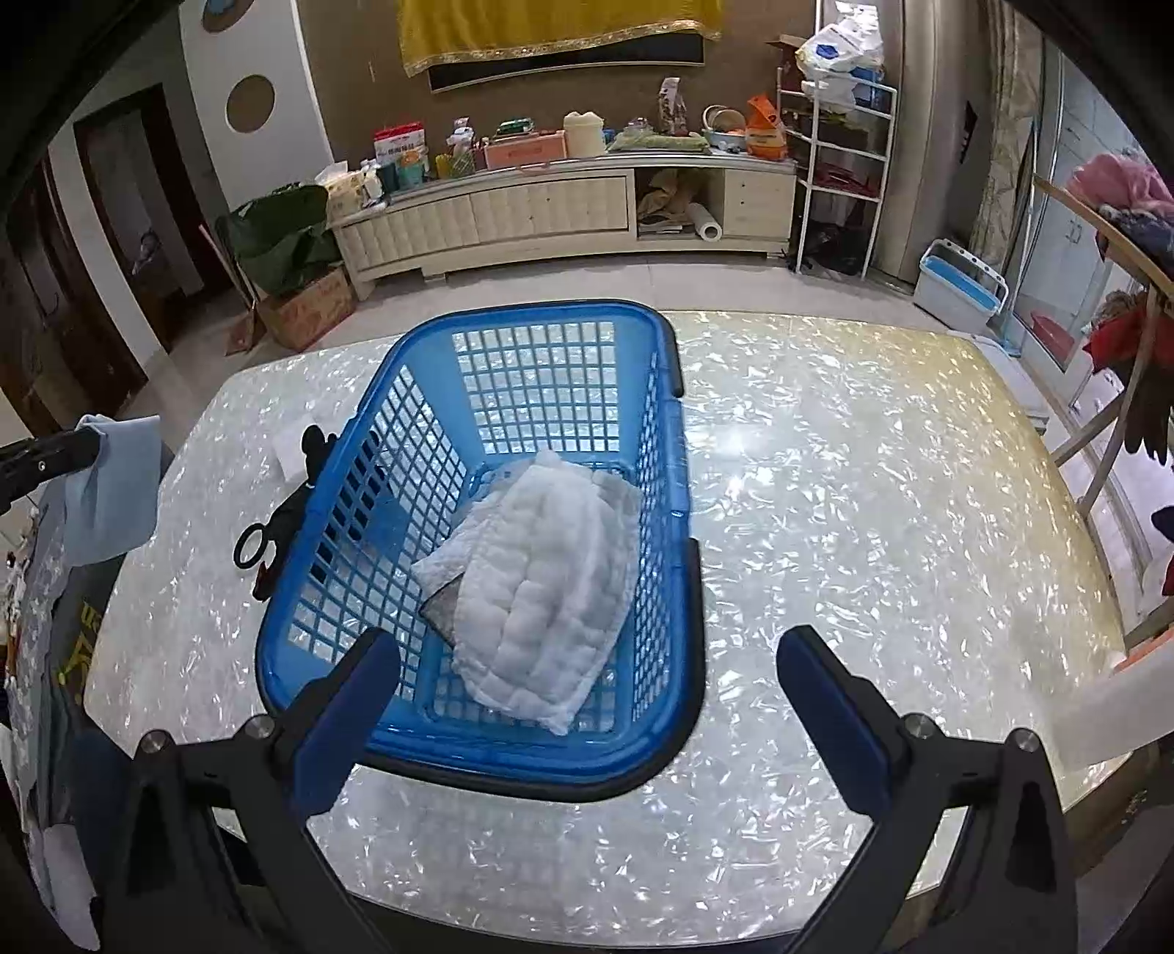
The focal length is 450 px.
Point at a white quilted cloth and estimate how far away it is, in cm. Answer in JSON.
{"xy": [544, 555], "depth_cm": 24.3}
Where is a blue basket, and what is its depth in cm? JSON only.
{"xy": [470, 392], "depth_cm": 31.6}
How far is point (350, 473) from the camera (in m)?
0.219
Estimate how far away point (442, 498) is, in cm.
31.6
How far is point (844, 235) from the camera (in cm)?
131.9
